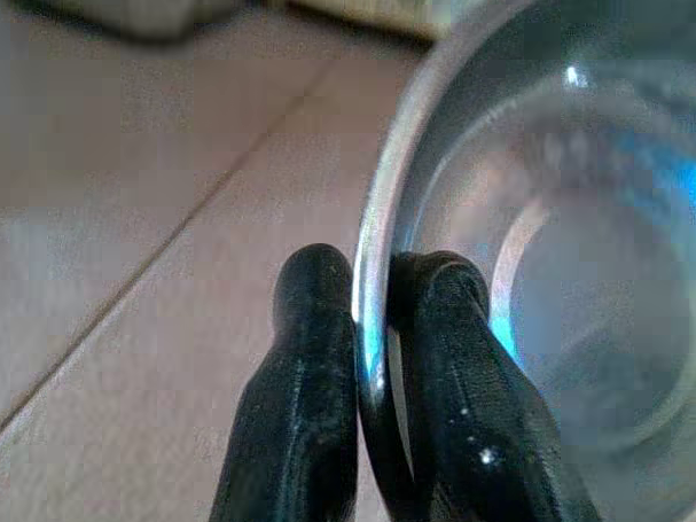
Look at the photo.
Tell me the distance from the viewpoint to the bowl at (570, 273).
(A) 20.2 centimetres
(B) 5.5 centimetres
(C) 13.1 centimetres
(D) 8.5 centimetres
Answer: (C)
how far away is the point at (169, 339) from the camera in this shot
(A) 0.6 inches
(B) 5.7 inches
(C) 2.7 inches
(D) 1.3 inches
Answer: (B)
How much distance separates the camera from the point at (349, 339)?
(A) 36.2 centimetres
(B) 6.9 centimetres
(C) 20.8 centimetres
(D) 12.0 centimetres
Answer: (B)
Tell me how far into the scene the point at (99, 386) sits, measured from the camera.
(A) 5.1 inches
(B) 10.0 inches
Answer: (A)
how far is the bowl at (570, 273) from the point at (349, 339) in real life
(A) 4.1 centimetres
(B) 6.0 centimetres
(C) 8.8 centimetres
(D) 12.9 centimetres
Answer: (C)
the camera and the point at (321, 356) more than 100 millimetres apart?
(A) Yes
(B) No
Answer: (B)
